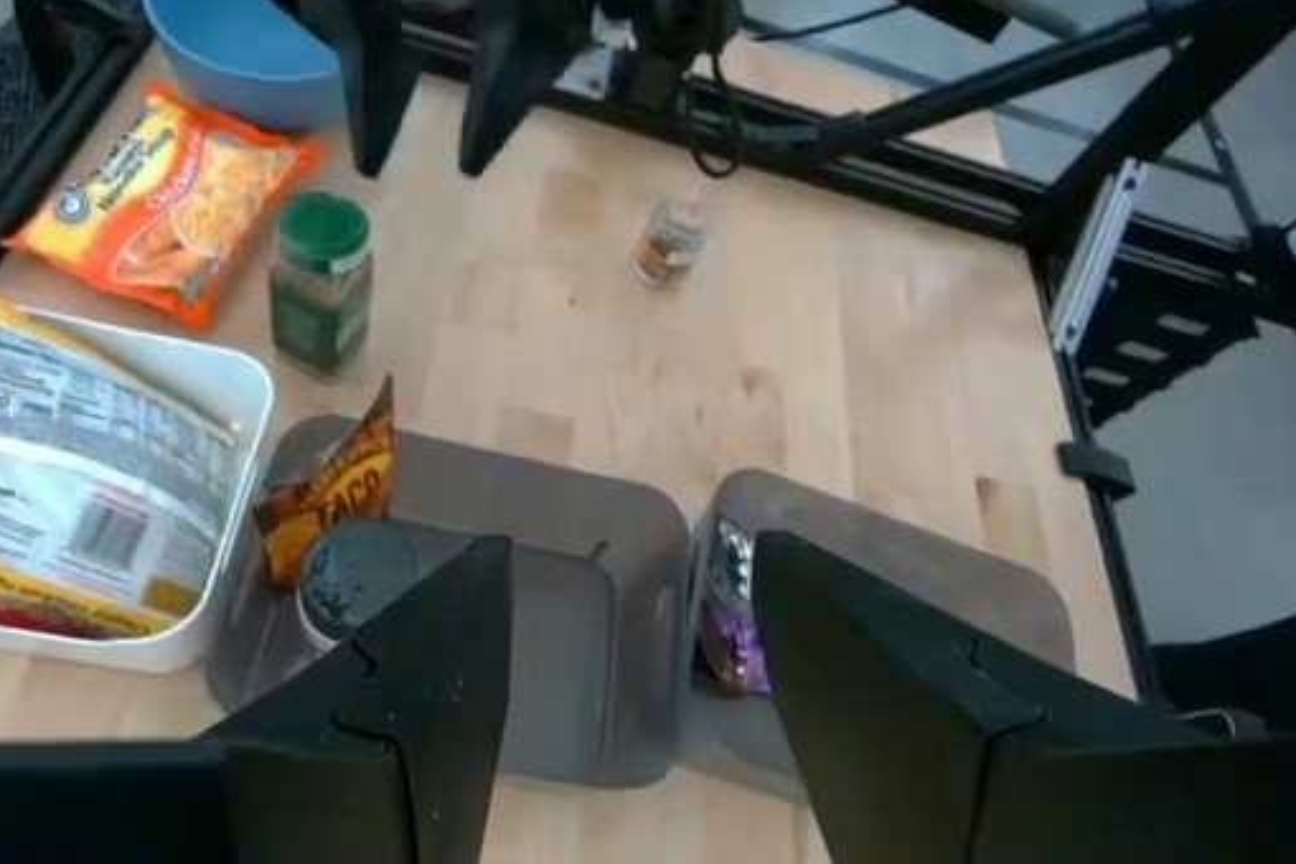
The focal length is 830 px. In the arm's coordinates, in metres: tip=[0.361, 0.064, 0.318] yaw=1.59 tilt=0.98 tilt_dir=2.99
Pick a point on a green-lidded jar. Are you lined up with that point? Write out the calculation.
Green-lidded jar: pixel (321, 280)
Where the gripper would land, going straight down: (405, 856)
Offset right in the picture ~ -0.074 m
Offset up in the picture ~ 0.238 m
Picture right, in the arm's axes = (cos(yaw), sin(yaw)) = (cos(1.59), sin(1.59)) = (-0.019, 1.000)
Picture up, in the arm's axes = (-sin(yaw), cos(yaw)) = (-1.000, -0.019)
Move = offset right * picture right + offset up * picture up = -0.074 * (-0.019, 1.000) + 0.238 * (-1.000, -0.019) = (-0.237, -0.079) m
New position = tip + move = (0.361, 0.064) + (-0.237, -0.079) = (0.124, -0.015) m
Distance to move = sqrt((-0.237)**2 + (-0.079)**2) = 0.250 m
Lined up (within 0.02 m)? 0.250 >= 0.02, so no
